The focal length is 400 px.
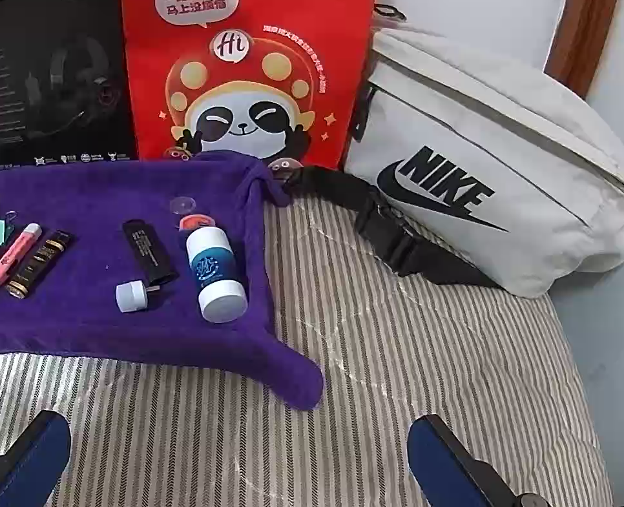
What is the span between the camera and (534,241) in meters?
0.34

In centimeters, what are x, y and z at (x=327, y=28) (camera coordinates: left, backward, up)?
(-2.3, -33.1, 21.2)

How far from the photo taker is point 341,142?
0.42 meters

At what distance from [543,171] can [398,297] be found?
7.21 inches

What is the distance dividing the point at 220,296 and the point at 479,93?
0.939 feet

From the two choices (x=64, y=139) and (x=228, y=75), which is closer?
(x=228, y=75)

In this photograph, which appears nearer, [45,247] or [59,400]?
[59,400]

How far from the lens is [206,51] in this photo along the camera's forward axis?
1.090ft

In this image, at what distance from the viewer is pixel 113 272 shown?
1.031 ft

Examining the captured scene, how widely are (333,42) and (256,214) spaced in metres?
0.18

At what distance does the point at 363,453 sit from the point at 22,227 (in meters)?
0.39

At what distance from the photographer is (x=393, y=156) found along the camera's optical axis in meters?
0.40

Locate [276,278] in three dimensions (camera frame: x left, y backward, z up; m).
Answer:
(0.031, -0.347, -0.022)

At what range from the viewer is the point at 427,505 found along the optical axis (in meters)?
0.23

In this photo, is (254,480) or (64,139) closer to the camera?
(254,480)

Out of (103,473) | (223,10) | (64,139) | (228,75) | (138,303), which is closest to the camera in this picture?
(103,473)

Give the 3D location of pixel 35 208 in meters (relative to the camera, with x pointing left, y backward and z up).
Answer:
(0.295, -0.353, 0.058)

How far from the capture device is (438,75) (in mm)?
332

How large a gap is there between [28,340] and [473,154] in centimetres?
40.8

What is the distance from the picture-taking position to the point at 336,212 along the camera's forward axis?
42.7 centimetres

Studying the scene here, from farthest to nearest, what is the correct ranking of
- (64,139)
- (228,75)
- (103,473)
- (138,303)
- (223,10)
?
(64,139)
(228,75)
(223,10)
(138,303)
(103,473)

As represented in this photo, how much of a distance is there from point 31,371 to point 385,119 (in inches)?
15.63

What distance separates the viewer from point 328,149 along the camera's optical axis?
42.9cm
